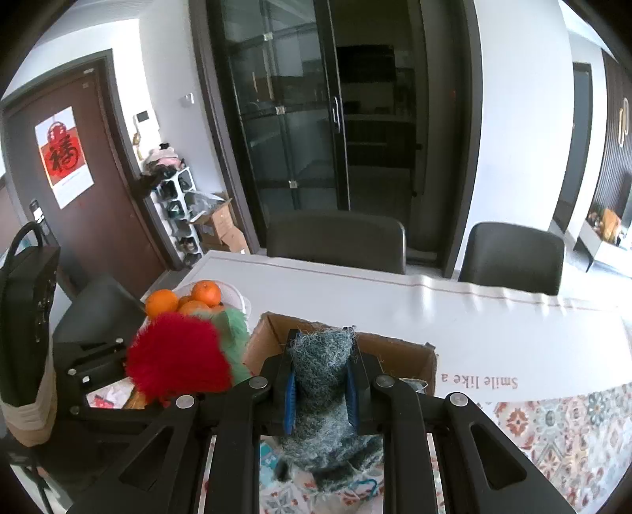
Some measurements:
Along the optical axis, the spot at pixel [252, 205] lies beyond the spot at pixel [443, 366] by 1.342 meters.
As for the open cardboard box at [399, 356] and the dark green woolly knitted toy at [320, 380], the farther away is the open cardboard box.
As for the spot at pixel [471, 148] and the spot at pixel [159, 190], the farther away is the spot at pixel [159, 190].
The distance from the camera to the spot at pixel [357, 224] is 0.568 meters.
Along the camera's viewing axis, the spot at pixel [205, 136] is 1.316 meters out.
